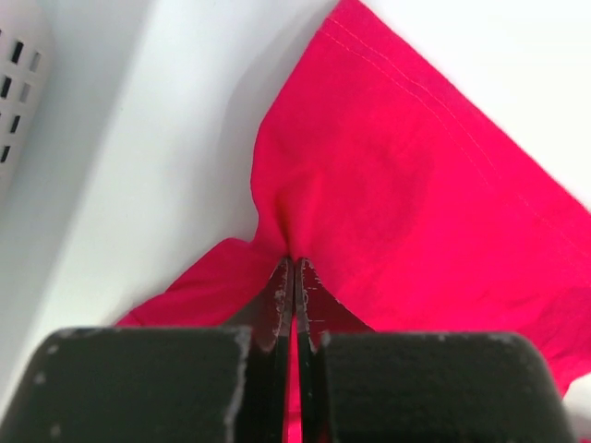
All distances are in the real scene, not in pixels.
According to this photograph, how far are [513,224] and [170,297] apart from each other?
0.487 ft

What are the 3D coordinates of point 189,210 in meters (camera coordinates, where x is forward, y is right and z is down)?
(0.141, -0.043, -0.005)

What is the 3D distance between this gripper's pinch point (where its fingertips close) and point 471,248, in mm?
77

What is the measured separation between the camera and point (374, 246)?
0.15 m

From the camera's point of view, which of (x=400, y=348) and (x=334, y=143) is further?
(x=334, y=143)

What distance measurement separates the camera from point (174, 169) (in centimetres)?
13.8

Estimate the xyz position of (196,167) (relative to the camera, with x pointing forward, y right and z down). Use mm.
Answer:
(139, -40, -22)

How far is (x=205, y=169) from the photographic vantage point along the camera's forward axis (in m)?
0.14

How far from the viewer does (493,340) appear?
0.03 meters

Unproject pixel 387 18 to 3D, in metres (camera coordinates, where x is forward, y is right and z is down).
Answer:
(0.136, 0.034, -0.078)

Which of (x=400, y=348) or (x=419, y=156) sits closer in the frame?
(x=400, y=348)

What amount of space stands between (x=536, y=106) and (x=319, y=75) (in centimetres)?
9.0

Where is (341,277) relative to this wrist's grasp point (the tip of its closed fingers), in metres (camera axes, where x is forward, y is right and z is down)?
(0.003, 0.020, 0.005)

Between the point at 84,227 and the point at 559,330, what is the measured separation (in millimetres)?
208

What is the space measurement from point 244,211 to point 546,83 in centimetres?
13.2

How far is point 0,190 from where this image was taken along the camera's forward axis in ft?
0.42

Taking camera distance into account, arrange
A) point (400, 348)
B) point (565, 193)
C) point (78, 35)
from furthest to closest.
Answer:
point (565, 193) → point (78, 35) → point (400, 348)

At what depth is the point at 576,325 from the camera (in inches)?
6.37

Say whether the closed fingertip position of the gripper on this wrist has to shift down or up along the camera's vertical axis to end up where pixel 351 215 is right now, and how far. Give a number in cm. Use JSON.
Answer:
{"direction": "up", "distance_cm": 2.1}

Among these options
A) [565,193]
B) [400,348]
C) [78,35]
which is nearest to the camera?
[400,348]

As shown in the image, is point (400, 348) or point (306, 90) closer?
point (400, 348)

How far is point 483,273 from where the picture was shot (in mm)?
158

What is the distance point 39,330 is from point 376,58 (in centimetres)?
17.2

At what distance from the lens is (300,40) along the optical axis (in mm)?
135

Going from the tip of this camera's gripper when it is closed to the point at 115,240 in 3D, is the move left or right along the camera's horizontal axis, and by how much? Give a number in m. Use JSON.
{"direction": "left", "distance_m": 0.070}

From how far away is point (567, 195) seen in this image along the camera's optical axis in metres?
0.15

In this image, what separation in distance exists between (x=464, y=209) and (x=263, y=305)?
4.02 inches
